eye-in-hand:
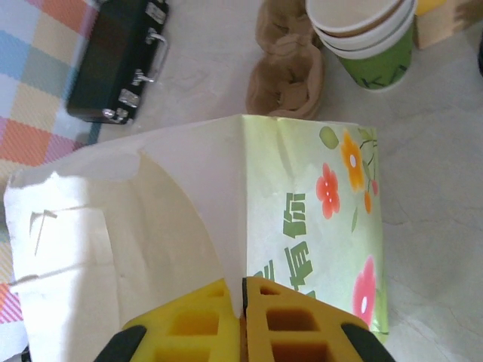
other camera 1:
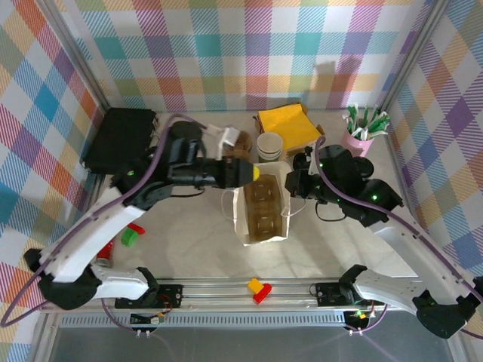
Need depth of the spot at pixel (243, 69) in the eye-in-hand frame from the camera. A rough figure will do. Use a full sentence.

The camera is separated from the spot at pixel (243, 69) in the eye-in-hand frame by 50 cm.

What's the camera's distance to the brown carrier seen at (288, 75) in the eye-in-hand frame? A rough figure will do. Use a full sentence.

The camera sees the brown carrier seen at (288, 75) in the eye-in-hand frame at a depth of 42 cm.

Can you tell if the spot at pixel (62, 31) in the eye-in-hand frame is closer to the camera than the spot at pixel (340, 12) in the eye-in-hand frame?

No.

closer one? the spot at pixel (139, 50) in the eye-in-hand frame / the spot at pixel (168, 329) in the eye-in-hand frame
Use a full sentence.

In the comparison between the spot at pixel (139, 50) in the eye-in-hand frame and the spot at pixel (168, 329) in the eye-in-hand frame, the closer to the camera is the spot at pixel (168, 329) in the eye-in-hand frame.

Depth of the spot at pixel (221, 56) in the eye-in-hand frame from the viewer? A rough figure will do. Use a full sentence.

The camera sees the spot at pixel (221, 56) in the eye-in-hand frame at a depth of 54 cm.

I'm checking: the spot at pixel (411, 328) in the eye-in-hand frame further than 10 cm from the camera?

Yes.

